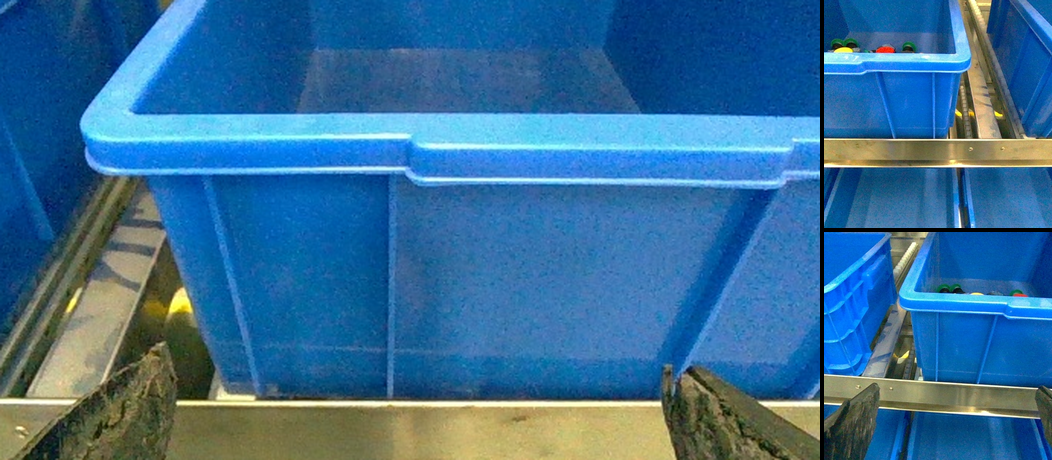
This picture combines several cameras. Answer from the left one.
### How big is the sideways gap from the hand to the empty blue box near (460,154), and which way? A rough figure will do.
2 centimetres to the right, approximately.

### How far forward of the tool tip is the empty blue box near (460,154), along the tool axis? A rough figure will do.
10 centimetres from the fingertips.

